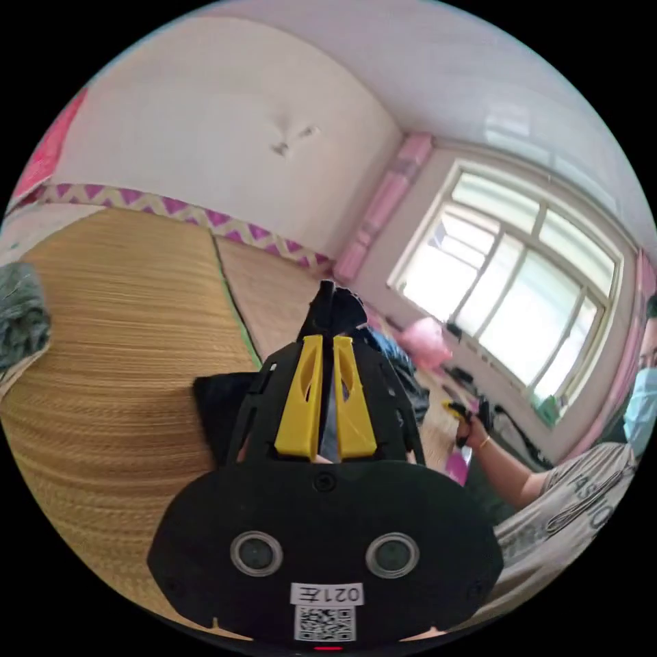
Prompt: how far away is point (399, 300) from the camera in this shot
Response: 1.95 metres

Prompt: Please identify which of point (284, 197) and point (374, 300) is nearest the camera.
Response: point (284, 197)

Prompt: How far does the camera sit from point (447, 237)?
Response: 1.75 metres

